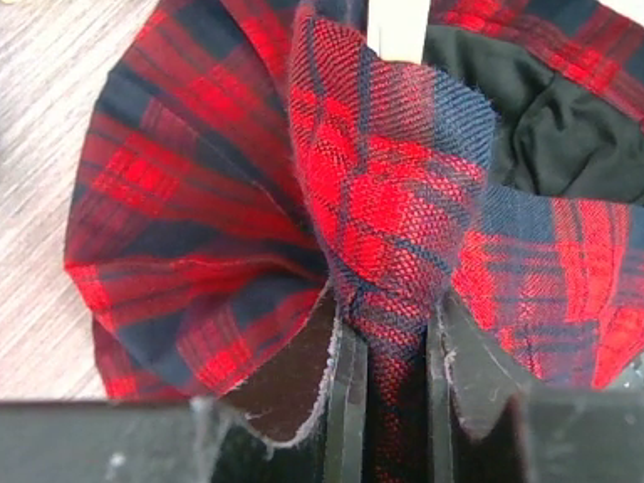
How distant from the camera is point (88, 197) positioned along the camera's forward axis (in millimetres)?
371

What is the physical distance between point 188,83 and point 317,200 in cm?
28.3

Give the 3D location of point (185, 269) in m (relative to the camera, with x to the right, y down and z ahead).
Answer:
(-0.071, 0.014, 0.359)

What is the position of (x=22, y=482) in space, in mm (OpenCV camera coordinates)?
(-14, 12, 34)

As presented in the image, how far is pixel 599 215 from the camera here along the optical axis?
0.702 feet

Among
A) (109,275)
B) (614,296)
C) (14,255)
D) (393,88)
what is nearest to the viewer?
(393,88)

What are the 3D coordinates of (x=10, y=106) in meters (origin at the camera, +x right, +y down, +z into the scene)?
(-0.198, -0.088, 0.446)

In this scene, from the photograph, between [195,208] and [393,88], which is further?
[195,208]

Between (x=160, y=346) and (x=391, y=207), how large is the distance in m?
0.26

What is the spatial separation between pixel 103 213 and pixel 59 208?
8.1 centimetres

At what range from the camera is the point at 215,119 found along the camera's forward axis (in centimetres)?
37.6

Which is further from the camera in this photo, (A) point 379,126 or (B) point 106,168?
(B) point 106,168

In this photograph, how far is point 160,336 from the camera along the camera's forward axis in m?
0.35

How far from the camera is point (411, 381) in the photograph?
108mm

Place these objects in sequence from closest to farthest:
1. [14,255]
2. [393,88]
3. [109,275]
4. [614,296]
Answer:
[393,88], [614,296], [109,275], [14,255]

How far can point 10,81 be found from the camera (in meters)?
0.45

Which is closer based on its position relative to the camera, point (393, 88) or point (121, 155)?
point (393, 88)

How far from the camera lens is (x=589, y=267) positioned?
212 millimetres

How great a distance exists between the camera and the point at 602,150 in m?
0.37

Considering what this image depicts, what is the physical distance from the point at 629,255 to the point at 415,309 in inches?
5.85

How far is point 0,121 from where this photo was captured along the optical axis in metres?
0.45

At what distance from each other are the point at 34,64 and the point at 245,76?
0.533 ft

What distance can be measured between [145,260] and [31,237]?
0.12 meters
